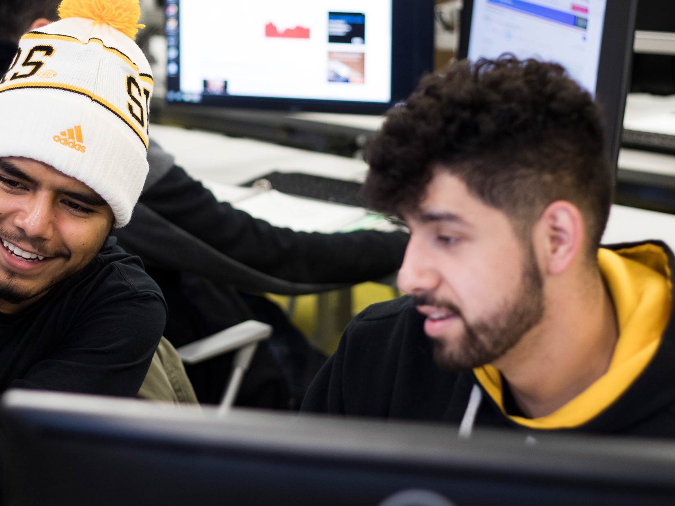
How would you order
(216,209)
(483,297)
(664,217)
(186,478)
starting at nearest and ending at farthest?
(186,478) → (483,297) → (216,209) → (664,217)

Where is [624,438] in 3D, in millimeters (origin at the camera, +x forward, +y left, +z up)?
(970, -226, -146)

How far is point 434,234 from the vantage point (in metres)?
1.20

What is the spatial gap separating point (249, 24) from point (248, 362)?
0.99 metres

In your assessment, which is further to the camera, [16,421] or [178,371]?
[178,371]

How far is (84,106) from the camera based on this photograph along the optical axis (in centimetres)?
153

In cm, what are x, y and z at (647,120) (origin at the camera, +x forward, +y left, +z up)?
(334, -85, 37)

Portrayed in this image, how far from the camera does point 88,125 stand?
153cm

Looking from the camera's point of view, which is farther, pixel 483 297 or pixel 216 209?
pixel 216 209

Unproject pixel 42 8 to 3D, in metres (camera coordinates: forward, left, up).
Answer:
(2.36, 0.59, 0.49)

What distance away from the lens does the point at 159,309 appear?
64.1 inches

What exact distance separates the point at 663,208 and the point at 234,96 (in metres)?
1.08

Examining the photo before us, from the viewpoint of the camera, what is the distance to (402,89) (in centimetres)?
287

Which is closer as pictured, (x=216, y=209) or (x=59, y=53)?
(x=59, y=53)

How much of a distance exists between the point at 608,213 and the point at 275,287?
3.63ft

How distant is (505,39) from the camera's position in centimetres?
272

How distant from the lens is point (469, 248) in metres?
1.18

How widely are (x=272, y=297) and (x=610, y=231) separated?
1432 millimetres

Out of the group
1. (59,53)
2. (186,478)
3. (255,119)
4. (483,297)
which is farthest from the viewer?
(255,119)

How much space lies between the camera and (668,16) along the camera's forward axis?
122 inches

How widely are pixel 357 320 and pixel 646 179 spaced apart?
65.9 inches

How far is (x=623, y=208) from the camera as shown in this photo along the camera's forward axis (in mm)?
2778

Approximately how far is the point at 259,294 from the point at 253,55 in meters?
0.62
